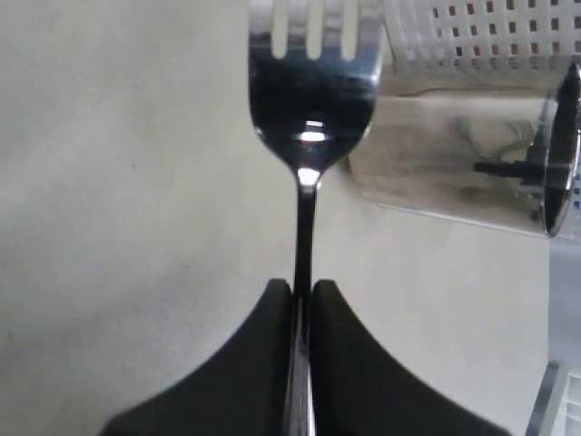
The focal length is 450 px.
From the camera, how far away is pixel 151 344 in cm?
13.3

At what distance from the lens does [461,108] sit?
0.526 ft

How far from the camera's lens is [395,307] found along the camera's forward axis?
26.6 centimetres

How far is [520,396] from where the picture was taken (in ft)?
2.17

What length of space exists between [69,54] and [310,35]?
5.6 cm

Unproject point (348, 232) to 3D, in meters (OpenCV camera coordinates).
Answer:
(0.028, 0.016, 0.213)

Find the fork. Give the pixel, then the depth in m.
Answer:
[312,101], 0.097 m

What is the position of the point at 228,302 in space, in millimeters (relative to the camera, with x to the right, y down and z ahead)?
(-21, 36, 156)

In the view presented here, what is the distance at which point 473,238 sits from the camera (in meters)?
0.37

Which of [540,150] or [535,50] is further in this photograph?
[535,50]

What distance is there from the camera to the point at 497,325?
479mm

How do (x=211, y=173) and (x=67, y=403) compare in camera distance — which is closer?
(x=67, y=403)

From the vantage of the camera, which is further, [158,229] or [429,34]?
[429,34]

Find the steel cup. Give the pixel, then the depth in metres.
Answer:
(436, 172), 0.168 metres

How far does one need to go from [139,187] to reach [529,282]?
58.9 centimetres

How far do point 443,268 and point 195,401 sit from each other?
0.29 meters

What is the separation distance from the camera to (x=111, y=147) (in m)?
0.12

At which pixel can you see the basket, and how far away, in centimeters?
(490, 32), 18.9 centimeters

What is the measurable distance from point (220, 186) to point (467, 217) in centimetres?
9.6

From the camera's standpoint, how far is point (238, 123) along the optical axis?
14.8 centimetres
